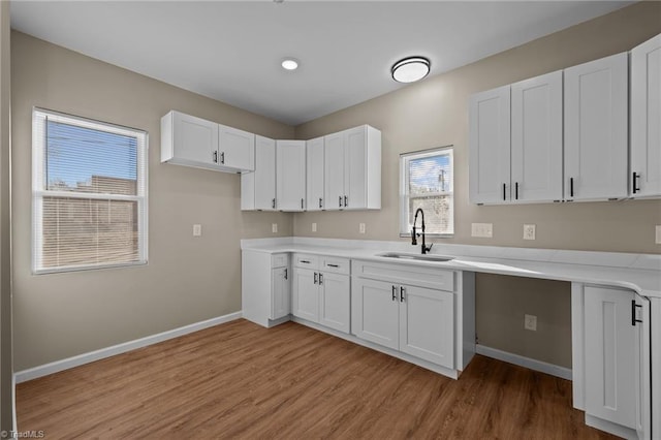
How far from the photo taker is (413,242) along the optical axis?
123 inches

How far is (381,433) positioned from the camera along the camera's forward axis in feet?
5.95

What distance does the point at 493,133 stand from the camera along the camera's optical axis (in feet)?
8.04

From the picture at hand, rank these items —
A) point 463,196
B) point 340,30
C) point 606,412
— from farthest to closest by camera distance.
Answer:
point 463,196 > point 340,30 > point 606,412

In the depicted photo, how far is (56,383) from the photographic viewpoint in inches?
92.7

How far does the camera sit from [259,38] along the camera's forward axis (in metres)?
2.51

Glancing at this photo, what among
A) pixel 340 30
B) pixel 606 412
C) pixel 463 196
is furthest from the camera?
pixel 463 196

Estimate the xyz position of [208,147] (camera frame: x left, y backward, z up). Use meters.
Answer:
(1.37, -3.32, 0.82)

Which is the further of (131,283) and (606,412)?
(131,283)

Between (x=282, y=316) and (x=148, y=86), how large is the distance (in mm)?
2968

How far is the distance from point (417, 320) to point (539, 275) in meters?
1.01

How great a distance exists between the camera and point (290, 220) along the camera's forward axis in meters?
4.66

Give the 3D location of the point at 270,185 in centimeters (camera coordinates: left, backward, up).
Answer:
(81, -397, 46)

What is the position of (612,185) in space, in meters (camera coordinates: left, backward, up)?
(-1.86, -1.95, 0.23)

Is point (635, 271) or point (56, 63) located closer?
point (635, 271)

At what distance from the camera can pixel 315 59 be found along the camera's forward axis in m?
2.83

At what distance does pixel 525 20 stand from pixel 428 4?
2.74 feet

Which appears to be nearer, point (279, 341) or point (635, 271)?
point (635, 271)

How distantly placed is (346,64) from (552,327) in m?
2.99

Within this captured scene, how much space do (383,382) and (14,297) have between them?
3.01 metres

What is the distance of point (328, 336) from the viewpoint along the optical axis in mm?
3295

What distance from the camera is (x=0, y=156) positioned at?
33.4 inches

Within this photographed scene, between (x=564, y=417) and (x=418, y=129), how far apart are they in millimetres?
2702
